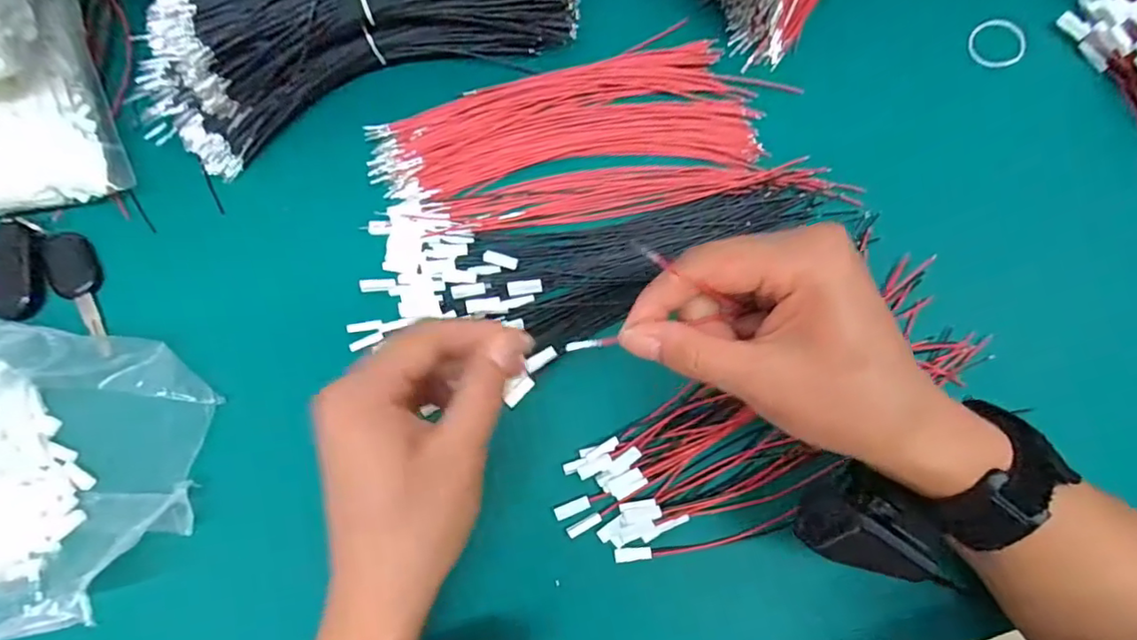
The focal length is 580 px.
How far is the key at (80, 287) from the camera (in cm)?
34.7
